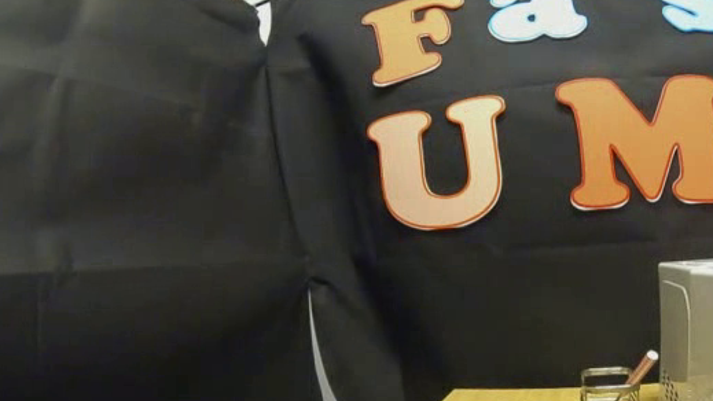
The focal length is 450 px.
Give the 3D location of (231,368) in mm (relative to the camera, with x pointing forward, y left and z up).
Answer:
(764, 251, -352)

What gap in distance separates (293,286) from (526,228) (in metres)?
0.557

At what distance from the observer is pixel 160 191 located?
76.6 centimetres

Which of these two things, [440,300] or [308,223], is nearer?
[440,300]

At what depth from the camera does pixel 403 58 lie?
108.1 cm

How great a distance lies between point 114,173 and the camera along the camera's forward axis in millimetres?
683

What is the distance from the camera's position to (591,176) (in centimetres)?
79.9

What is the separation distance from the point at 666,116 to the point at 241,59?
1.050 meters

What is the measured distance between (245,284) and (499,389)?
2.038 ft

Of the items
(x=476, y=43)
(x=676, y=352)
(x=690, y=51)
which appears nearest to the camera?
(x=676, y=352)

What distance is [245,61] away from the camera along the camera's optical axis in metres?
1.156

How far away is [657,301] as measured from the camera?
2.306ft

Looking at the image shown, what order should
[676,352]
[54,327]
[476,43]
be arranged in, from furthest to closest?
[476,43]
[54,327]
[676,352]

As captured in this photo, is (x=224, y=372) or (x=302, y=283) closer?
(x=224, y=372)

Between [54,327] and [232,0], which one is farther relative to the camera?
[232,0]

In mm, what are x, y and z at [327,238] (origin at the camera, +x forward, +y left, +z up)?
(1103, 73, -106)

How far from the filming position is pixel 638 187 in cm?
74.8

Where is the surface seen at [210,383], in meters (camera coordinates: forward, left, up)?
(0.707, 0.279, -0.362)

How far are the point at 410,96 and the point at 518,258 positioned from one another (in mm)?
508

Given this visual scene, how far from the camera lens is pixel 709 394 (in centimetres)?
25.8

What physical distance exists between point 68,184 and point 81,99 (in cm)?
18.7

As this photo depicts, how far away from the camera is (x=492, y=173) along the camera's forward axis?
0.909 m

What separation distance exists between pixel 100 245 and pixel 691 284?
78.9cm
